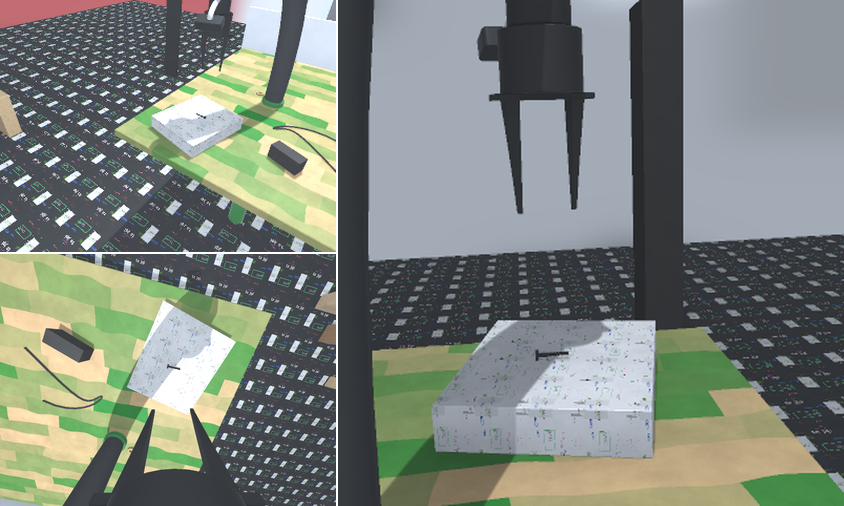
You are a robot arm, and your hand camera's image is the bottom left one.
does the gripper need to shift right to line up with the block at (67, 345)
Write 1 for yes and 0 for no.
0
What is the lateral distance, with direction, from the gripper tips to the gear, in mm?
166 mm to the left
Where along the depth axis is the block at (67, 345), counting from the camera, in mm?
323 mm
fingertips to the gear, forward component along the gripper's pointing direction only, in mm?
216 mm
